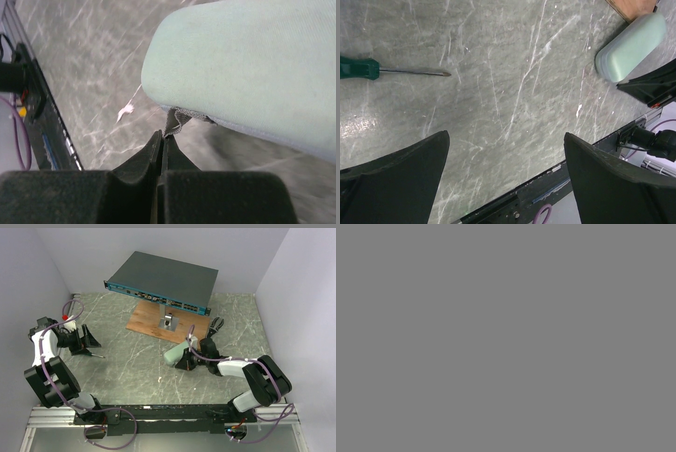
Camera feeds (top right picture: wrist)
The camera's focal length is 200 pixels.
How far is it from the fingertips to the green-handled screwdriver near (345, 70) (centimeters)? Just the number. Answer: 14.8
